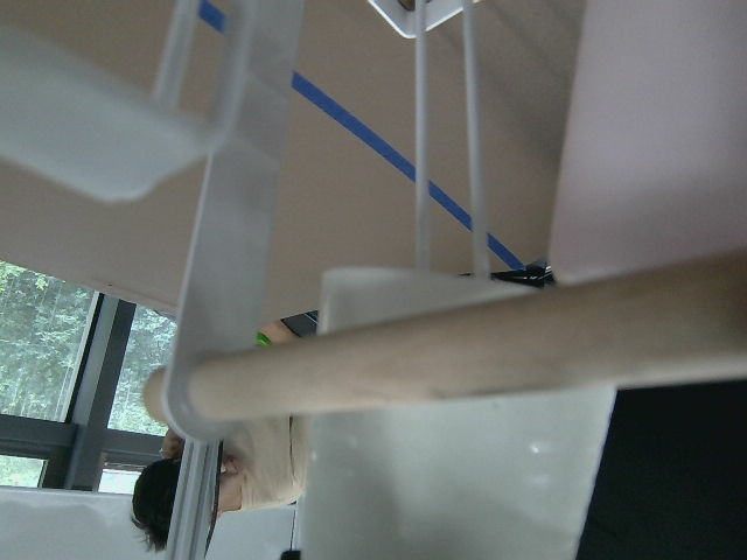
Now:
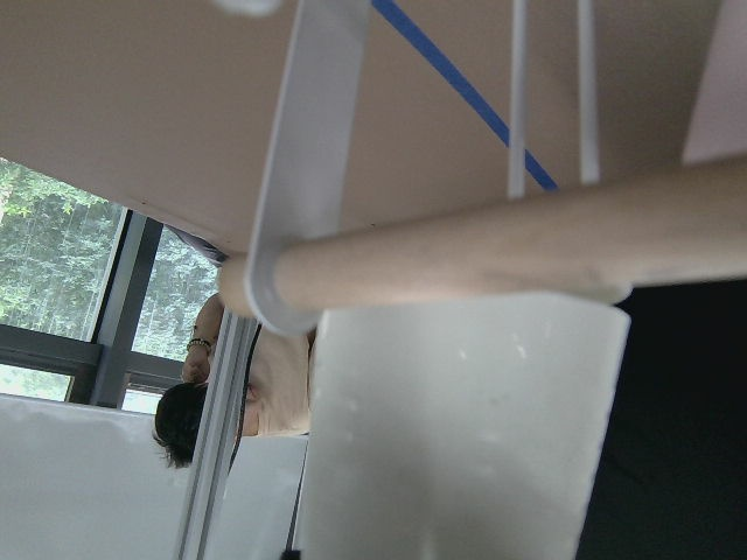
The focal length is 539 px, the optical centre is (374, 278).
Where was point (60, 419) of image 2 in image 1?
[32, 507]
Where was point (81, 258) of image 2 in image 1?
[56, 333]
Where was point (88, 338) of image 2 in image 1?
[61, 418]
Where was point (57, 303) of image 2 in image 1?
[32, 382]
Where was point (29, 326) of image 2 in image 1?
[2, 407]
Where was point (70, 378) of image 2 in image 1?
[44, 462]
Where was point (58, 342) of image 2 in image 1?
[30, 424]
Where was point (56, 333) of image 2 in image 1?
[29, 414]
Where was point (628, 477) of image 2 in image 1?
[604, 532]
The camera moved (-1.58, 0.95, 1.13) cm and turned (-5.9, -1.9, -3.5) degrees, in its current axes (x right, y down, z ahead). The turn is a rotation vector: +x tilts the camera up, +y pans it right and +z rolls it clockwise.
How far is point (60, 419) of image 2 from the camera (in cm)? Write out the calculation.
In image 1: (32, 507)
Lens distortion: small
Corrected for the turn = (32, 507) rotated by (5.9, 1.9, 3.5) degrees = (57, 421)
Parallax in x = 57 - 60 = -3 px, too small to triangulate
Depth by eye ~ 157.5 cm
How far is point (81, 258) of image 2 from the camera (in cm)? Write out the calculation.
In image 1: (56, 333)
Lens distortion: small
Corrected for the turn = (56, 333) rotated by (5.9, 1.9, 3.5) degrees = (80, 258)
Parallax in x = 80 - 81 = -1 px, too small to triangulate
Depth by eye ~ 188.3 cm
